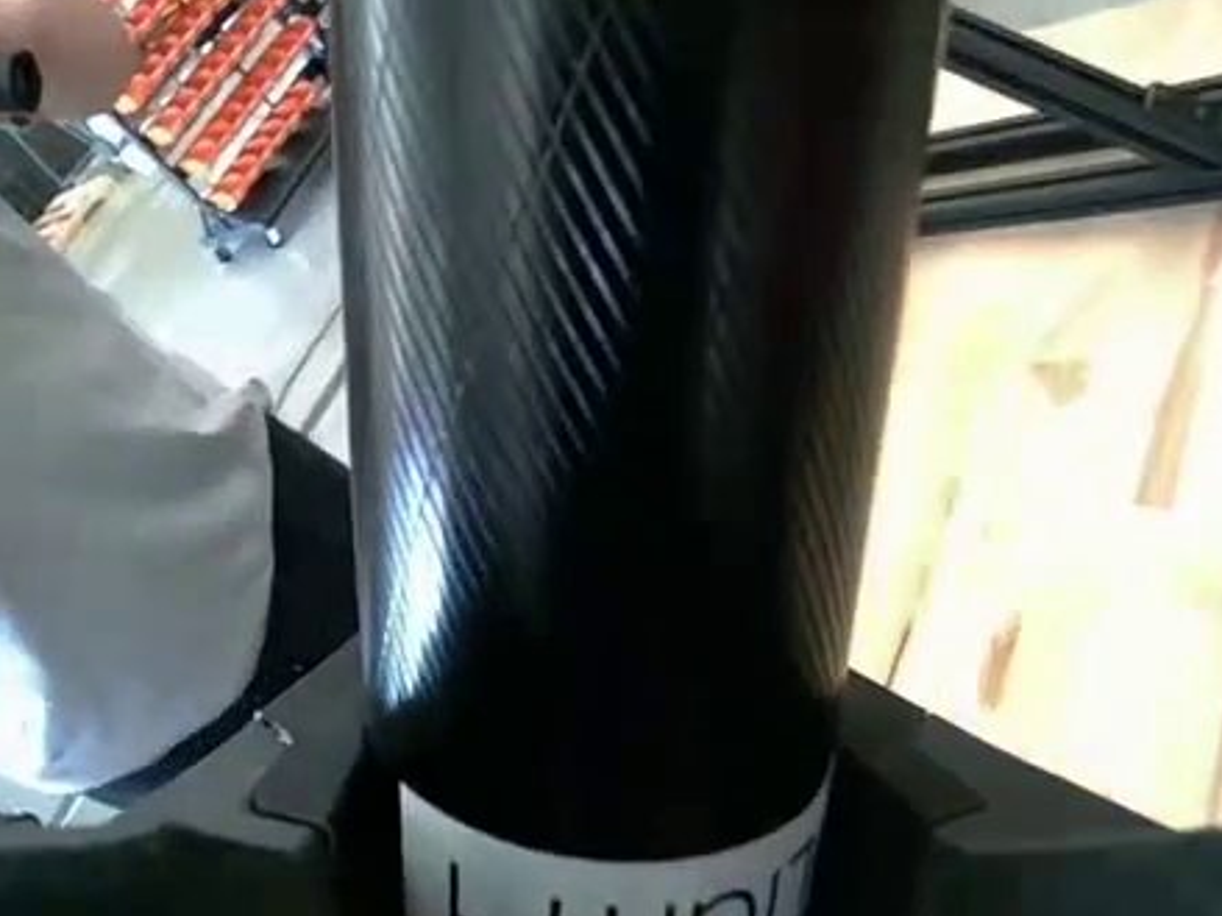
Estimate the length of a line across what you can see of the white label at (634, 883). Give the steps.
Physical size ≈ 3.0 cm
Edge pixels: (406, 895), (812, 874)
Apparent size = √((812 − 406)² + (895 − 874)²) = 407 px
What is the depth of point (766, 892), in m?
0.06
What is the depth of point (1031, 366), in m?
0.47
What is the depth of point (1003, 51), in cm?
44.7
